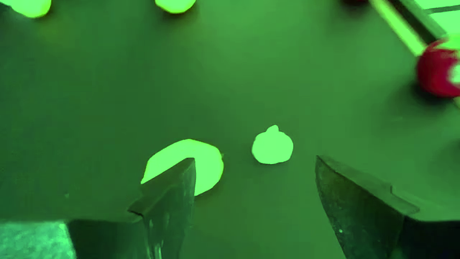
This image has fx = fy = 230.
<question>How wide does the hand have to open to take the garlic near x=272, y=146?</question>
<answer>1.6 inches.</answer>
